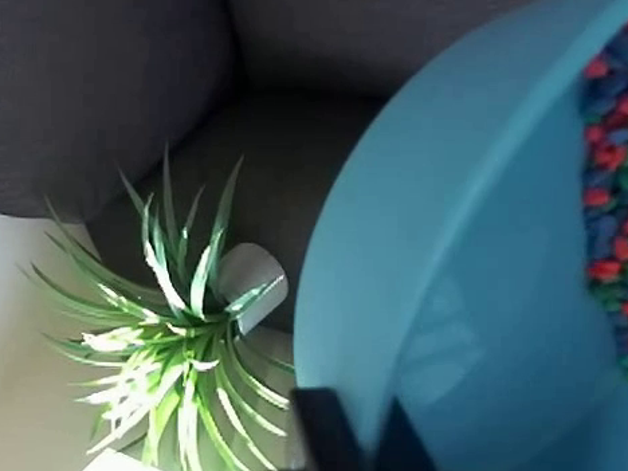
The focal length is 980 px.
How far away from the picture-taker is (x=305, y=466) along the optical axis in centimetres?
14.4

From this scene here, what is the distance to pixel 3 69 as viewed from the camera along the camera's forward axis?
4.417ft

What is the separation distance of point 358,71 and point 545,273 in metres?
1.365

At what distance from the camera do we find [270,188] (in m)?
1.510

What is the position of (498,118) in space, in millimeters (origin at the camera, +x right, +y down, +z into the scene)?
(25, -16, 145)

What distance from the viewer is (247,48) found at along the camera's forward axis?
1701mm

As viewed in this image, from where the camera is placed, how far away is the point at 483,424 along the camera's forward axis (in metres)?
0.252

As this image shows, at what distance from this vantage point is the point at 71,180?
4.889 feet

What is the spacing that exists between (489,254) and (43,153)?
1.296 metres

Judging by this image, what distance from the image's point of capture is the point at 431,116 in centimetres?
16.8

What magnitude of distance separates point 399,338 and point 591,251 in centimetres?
11.4

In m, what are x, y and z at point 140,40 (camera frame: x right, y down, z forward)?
(-0.265, -0.294, 1.504)

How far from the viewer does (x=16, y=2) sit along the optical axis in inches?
51.39

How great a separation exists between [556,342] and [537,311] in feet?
0.039

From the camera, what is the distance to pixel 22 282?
5.231 feet

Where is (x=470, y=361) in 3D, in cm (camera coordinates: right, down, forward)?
(3.7, 3.1, 24.3)
